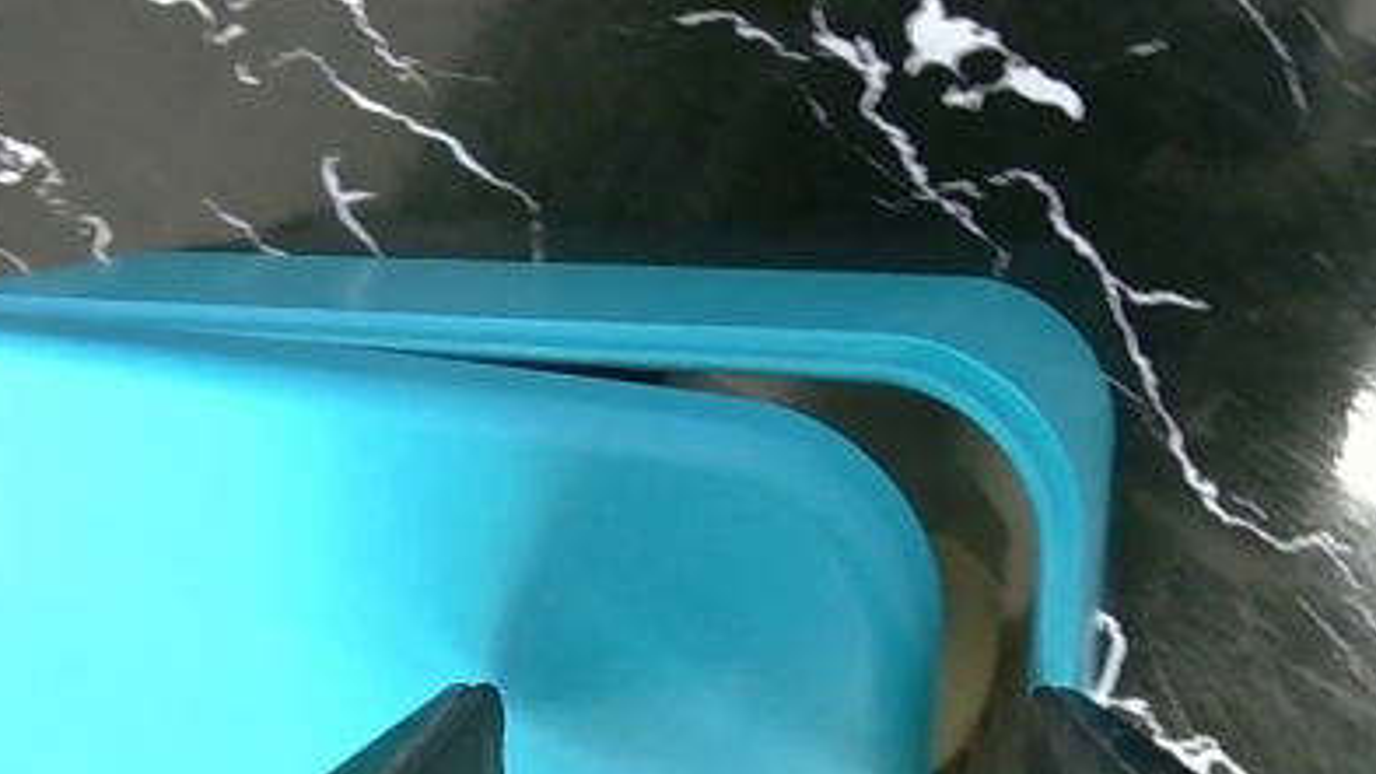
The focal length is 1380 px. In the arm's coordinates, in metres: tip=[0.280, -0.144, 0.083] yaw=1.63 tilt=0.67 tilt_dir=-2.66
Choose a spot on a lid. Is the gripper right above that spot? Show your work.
Lid: pixel (54, 597)
Spot straight below the gripper: (757, 722)
Error right in the picture ≈ -0.094 m
Error up in the picture ≈ 0.007 m
Picture right, in the arm's axes = (cos(yaw), sin(yaw)) = (cos(1.63), sin(1.63)) = (-0.059, 0.998)
Picture up, in the arm's axes = (-sin(yaw), cos(yaw)) = (-0.998, -0.059)
Move = error right × picture right + error up × picture up = -0.094 × (-0.059, 0.998) + 0.007 × (-0.998, -0.059) = (-0.001, -0.094) m
Goal = tip + move = (0.280, -0.144) + (-0.001, -0.094) = (0.279, -0.238) m
Length of the move = √((-0.001)² + (-0.094)²) = 0.094 m
Lined up (within 0.02 m)? 0.094 ≥ 0.02, so no
